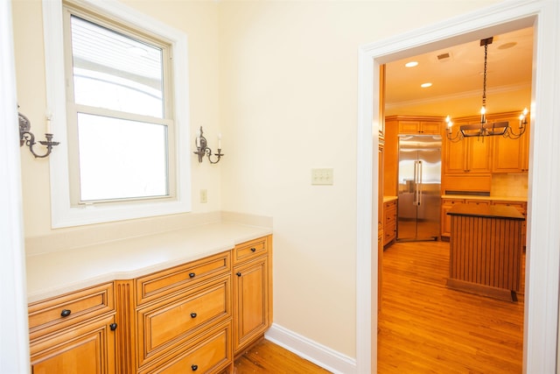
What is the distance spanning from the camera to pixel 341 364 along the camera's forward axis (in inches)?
69.3

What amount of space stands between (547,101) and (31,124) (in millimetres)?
2575

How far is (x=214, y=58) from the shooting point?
2.39 m

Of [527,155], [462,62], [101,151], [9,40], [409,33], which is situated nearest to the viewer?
[9,40]

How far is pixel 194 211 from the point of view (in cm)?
225

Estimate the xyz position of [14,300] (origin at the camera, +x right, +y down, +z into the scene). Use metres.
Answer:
(-0.65, 0.28, 0.64)

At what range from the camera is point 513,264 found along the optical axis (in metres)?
2.75

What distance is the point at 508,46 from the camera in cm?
314

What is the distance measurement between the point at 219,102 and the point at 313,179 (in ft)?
4.05

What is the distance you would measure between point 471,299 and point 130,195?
3.50 m

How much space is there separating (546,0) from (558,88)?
1.28 feet

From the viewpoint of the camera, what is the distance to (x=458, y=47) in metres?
3.12

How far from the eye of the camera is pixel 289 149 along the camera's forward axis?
6.57ft

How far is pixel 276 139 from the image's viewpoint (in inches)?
81.4

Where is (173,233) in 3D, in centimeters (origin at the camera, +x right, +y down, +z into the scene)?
(-82, 36, 199)

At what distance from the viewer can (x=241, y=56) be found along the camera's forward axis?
89.0 inches

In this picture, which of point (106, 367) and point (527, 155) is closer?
point (106, 367)

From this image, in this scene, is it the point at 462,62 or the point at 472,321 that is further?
the point at 462,62

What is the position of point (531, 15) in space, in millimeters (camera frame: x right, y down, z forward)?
(1140, -777, 1175)

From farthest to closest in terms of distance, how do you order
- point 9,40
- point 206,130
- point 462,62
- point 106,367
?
point 462,62, point 206,130, point 106,367, point 9,40

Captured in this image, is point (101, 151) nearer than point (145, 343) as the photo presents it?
No

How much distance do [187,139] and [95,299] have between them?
1.35 m

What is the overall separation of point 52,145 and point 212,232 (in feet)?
3.62
